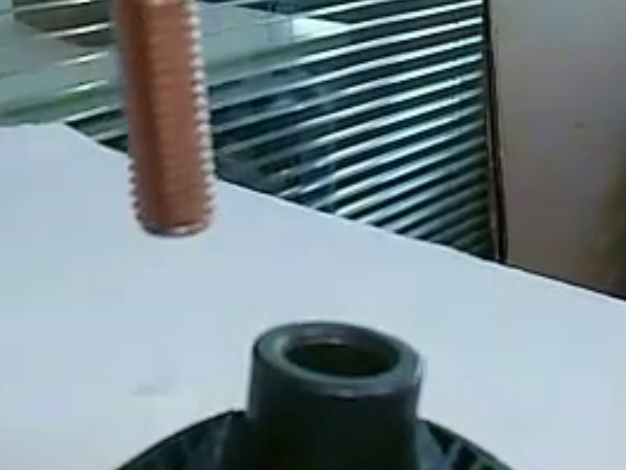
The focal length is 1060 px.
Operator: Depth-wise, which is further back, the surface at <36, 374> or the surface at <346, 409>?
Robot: surface at <36, 374>
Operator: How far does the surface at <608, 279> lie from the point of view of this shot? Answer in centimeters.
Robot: 165
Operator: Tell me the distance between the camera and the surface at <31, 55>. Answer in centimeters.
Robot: 86
